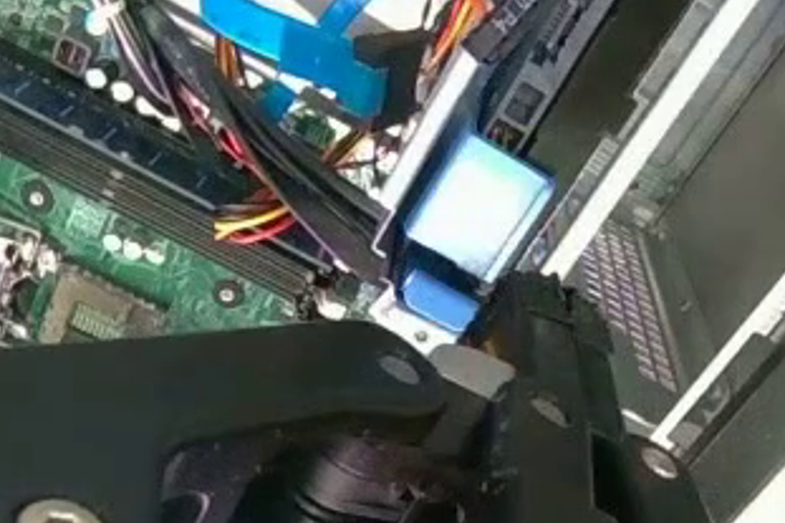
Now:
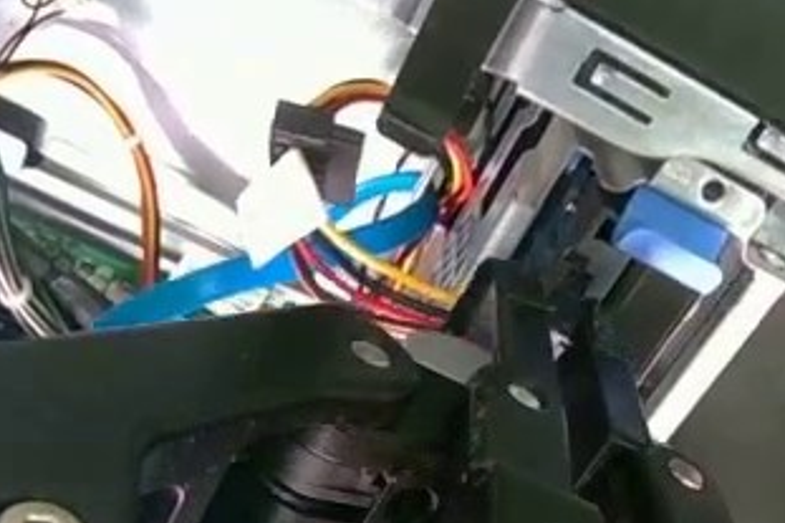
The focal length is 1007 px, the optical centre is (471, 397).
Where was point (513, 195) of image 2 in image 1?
out of view
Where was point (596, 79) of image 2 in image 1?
out of view
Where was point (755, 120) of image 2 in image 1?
out of view
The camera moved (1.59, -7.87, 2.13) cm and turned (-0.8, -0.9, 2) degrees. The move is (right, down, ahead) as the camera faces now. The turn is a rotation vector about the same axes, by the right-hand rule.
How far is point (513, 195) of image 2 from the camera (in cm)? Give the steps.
Same point in image 1: out of view, so can't triangulate
Depth by eye ≈ 16.1 cm
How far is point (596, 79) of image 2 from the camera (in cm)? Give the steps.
Same point in image 1: out of view, so can't triangulate
Depth by eye ≈ 12.6 cm
